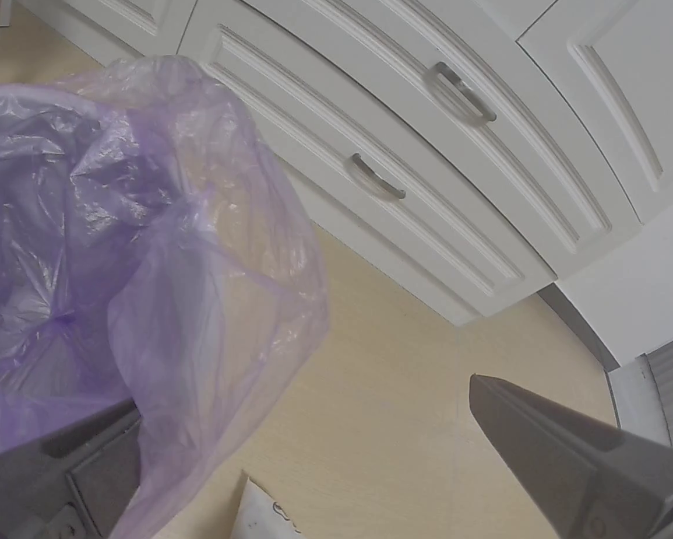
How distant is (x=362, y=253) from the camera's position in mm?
607

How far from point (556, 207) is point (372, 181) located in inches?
12.08

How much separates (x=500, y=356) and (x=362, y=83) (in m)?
0.773

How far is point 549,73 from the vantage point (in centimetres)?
29.7

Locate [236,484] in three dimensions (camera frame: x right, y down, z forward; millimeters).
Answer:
(-107, 242, 292)

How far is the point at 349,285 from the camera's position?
0.562 meters

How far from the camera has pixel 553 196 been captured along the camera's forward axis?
406 mm

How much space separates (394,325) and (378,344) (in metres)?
0.068

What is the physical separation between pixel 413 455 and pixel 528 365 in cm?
64.2

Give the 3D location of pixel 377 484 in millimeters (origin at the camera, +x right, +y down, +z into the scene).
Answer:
(61, 310, 390)

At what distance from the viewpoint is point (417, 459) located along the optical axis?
451 millimetres

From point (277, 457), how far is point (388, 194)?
41.7 cm

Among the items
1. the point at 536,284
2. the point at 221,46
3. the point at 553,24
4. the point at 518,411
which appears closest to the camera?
the point at 518,411

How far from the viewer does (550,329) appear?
3.857 feet

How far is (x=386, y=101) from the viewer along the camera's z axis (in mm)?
379

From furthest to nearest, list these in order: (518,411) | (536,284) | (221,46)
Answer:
(536,284) > (221,46) > (518,411)

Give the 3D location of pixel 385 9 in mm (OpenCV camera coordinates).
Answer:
(65, -321, 293)

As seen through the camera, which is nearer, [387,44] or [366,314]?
[387,44]

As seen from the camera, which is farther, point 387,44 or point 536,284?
point 536,284

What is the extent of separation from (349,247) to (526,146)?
36.3cm

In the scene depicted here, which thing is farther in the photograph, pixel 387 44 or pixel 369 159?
pixel 369 159

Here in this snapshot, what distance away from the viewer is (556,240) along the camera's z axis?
1.497 ft

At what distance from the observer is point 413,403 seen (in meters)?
0.510
